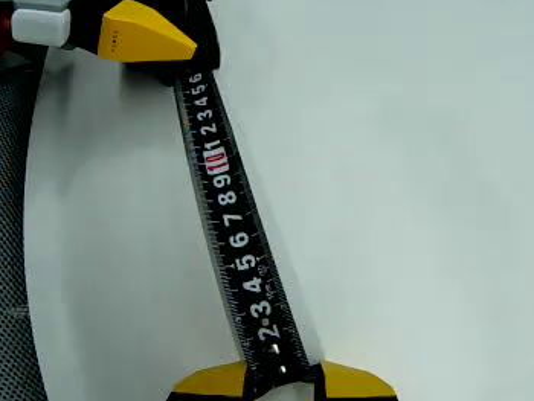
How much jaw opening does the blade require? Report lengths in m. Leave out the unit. 0.022
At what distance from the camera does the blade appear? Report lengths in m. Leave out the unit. 0.124
